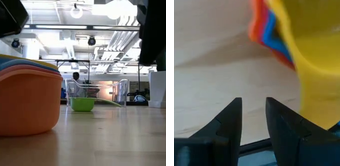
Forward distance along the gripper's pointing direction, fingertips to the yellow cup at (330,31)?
Approx. 2.9 centimetres

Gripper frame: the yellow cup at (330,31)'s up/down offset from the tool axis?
Up 4.6 centimetres

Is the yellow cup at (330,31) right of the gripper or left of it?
Right

